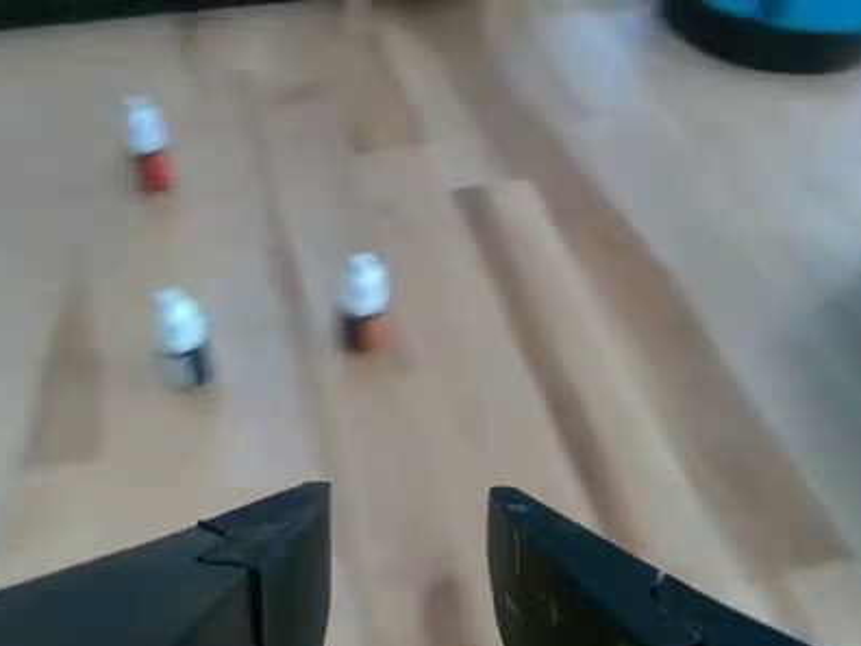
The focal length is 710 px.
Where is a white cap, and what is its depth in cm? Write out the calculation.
Pixel: (368, 275)
Edge pixels: (366, 253), (366, 316)
Size in pixels = 316 - 253 = 63 px
Actual size ≈ 2.5 cm
Depth = focal length · actual size / size in pixels = 710 · 2.5 / 63 = 28.2 cm
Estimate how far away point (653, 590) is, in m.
0.072
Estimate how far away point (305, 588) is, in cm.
8.0
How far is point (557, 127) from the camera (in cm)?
40.7
